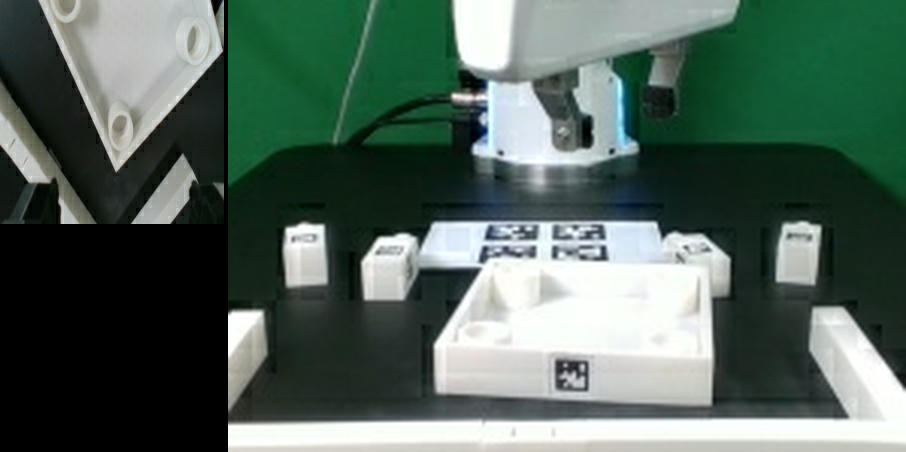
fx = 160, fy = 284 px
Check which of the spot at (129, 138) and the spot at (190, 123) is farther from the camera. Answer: spot at (190, 123)
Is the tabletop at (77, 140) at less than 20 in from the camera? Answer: yes
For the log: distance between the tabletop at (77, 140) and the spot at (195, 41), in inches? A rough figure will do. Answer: 7
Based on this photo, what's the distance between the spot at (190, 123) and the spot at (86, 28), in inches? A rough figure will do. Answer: 7
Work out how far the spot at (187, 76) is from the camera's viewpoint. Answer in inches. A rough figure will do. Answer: 8
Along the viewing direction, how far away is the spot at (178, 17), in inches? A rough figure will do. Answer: 8
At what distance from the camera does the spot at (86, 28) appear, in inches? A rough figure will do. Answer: 8
